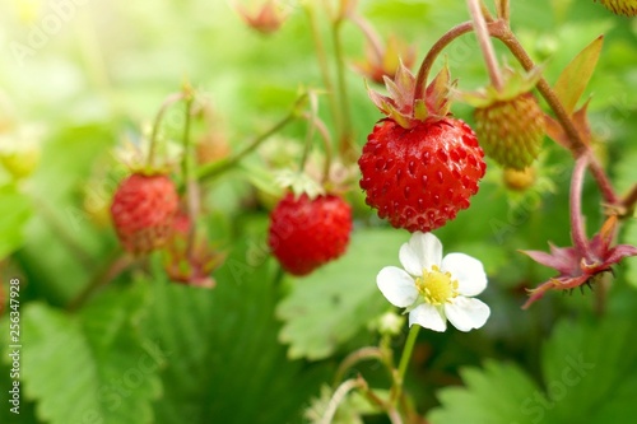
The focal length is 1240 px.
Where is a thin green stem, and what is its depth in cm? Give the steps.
Position in the image: (189, 172)
Opposite edges: (186, 84), (191, 259)
Size in the image = √((191 − 186)² + (259 − 84)²) = 175 px
Physical size ≈ 2.6 cm
Distance = focal length × physical size ÷ size in the image = 1240 × 2.6 ÷ 175 = 18.4 cm
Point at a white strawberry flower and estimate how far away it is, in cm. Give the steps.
Position in the image: (436, 285)
Opposite edges: (386, 266), (488, 315)
Size in the image = √((488 − 386)² + (315 − 266)²) = 113 px
Physical size ≈ 1.3 cm
Distance = focal length × physical size ÷ size in the image = 1240 × 1.3 ÷ 113 = 14.3 cm
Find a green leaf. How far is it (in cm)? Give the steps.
Position in the image: (227, 350)
Opposite edges: (158, 273), (263, 423)
Size in the image = √((263 − 158)² + (423 − 273)²) = 183 px
Physical size ≈ 3.1 cm
Distance = focal length × physical size ÷ size in the image = 1240 × 3.1 ÷ 183 = 21.0 cm
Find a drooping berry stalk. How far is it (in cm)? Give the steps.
Position in the image: (542, 88)
Opposite edges: (447, 32), (636, 200)
Size in the image = √((636 − 447)² + (200 − 32)²) = 253 px
Physical size ≈ 2.9 cm
Distance = focal length × physical size ÷ size in the image = 1240 × 2.9 ÷ 253 = 14.2 cm
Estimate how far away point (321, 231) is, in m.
0.172
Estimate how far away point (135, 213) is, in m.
0.177
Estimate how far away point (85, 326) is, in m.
0.202
